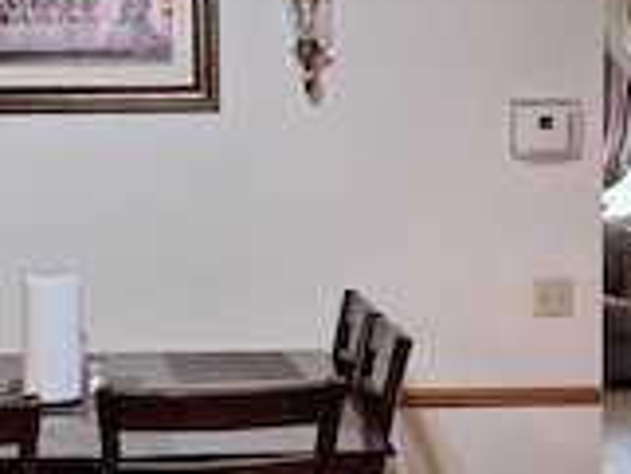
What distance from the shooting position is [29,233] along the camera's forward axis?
14.3 ft

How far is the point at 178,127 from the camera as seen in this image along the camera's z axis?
4355mm

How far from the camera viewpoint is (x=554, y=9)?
438 cm

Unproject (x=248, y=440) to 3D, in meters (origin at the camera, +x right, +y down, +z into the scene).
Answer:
(-0.13, 0.40, 3.49)

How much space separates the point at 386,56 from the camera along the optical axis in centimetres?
437

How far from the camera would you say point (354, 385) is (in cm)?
390

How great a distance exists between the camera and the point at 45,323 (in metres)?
3.86

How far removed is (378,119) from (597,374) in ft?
2.80

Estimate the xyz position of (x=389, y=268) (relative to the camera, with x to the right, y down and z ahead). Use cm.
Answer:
(19, 8, 443)

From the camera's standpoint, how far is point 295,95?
14.3 feet

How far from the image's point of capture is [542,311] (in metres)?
4.46

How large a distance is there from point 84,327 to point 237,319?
38 centimetres

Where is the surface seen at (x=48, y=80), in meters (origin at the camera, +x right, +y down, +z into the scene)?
(-0.65, -0.38, 4.32)

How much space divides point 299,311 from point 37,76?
0.87 meters

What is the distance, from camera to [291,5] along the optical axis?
432cm
